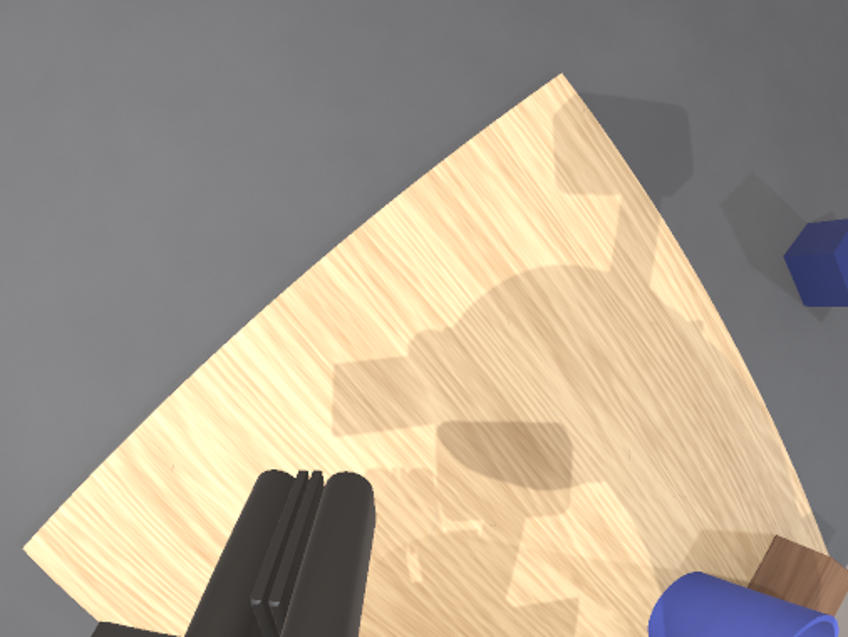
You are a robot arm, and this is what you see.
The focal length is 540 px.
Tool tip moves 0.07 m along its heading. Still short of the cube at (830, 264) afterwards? Yep.
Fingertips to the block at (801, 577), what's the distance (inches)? 10.7 in.
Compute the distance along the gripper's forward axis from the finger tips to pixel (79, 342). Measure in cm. 6.3 cm.
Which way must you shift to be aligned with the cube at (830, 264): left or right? Right.
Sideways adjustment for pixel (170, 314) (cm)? Left by 6.6 cm.
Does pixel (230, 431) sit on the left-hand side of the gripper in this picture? Yep.
